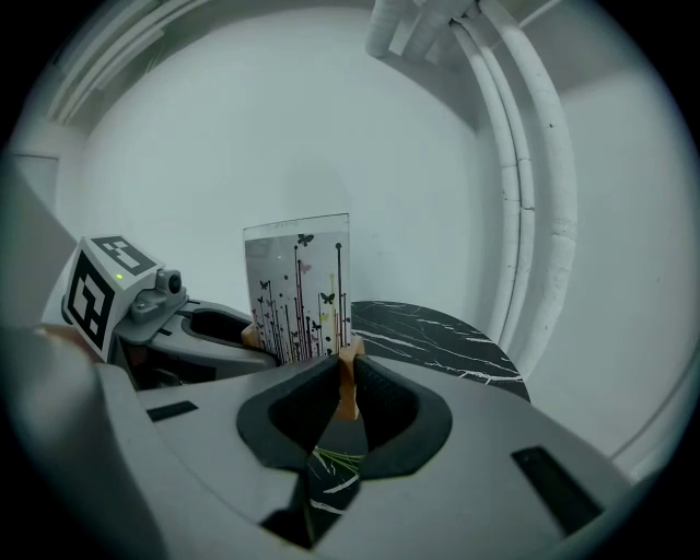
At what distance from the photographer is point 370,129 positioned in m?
0.548

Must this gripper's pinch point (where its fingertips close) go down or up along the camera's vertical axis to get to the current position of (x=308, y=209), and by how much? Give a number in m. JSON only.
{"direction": "up", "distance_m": 0.329}

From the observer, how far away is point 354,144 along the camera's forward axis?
1.853 ft

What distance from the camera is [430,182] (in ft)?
2.036

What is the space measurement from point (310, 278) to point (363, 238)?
58.8cm

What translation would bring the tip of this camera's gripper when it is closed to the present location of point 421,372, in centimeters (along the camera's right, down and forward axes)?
(4.7, 0.0, -2.5)

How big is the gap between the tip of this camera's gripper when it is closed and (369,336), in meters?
0.409

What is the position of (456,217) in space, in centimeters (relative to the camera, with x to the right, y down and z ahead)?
(49.1, -28.4, 66.5)

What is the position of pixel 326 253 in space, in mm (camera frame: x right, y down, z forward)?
(-16, -16, 106)

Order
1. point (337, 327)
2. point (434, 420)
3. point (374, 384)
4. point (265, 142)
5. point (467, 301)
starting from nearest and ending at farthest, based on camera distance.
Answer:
point (434, 420) < point (374, 384) < point (337, 327) < point (265, 142) < point (467, 301)

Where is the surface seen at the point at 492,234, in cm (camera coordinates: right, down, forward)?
(69.3, -21.4, 64.8)

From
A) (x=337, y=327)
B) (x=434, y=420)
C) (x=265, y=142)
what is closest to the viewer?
(x=434, y=420)

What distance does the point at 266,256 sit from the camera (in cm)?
11.6

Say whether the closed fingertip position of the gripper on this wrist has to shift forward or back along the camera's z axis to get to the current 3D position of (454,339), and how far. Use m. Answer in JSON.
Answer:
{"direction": "forward", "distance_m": 0.305}

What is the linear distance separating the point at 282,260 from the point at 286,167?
2.181 ft

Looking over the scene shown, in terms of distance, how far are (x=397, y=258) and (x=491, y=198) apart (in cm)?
56.4

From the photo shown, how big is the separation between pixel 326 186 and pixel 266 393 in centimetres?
68.8

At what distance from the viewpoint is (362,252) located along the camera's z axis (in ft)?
2.242

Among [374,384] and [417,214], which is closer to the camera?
[374,384]

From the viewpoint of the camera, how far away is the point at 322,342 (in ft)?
0.372

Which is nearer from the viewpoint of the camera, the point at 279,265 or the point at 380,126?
the point at 279,265

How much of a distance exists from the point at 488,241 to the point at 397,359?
30.14 inches

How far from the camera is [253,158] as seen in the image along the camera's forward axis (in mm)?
541

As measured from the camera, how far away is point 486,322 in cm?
76.4

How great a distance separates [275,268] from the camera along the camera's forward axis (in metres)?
0.116

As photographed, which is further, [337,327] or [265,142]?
[265,142]

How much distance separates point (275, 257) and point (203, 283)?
2.826 feet
